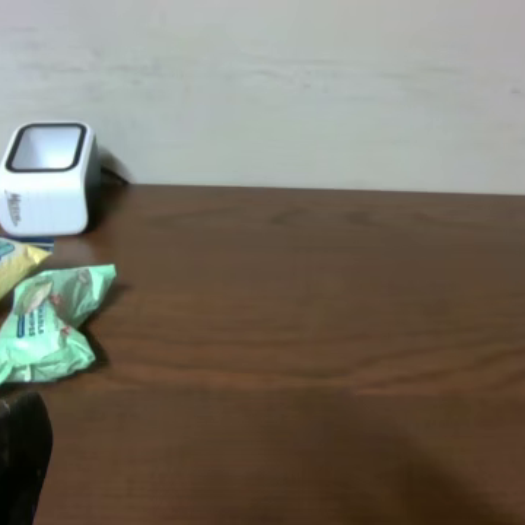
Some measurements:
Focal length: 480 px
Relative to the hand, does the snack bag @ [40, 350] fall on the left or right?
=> Pretty sure it's left.
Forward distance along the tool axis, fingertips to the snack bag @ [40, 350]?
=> Something like 17.8 cm.
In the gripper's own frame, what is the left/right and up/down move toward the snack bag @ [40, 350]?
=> Go 15.7 cm left and 10.7 cm down.
